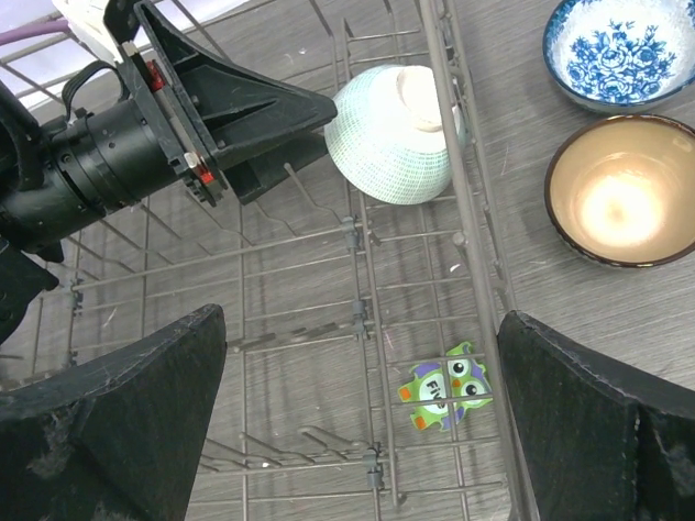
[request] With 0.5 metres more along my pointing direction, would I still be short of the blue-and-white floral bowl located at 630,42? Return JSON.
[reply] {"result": false}
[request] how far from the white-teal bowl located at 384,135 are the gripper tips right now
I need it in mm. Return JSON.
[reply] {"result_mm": 206}
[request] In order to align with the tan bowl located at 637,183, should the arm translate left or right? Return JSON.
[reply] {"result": "right"}
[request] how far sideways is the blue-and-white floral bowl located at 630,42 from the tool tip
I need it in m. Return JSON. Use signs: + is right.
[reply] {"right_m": 0.219}
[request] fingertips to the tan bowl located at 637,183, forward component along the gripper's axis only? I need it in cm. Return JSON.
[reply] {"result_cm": 19.4}
